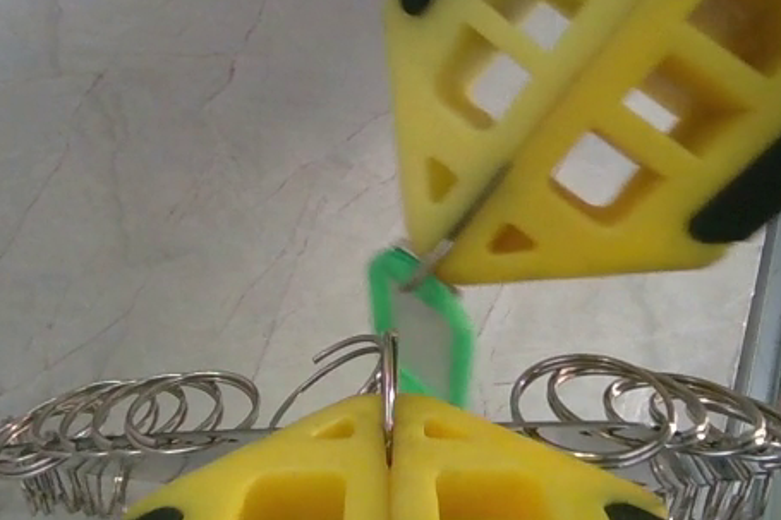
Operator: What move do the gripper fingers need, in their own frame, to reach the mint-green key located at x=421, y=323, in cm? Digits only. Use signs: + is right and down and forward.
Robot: (0.5, -0.6, 1.7)
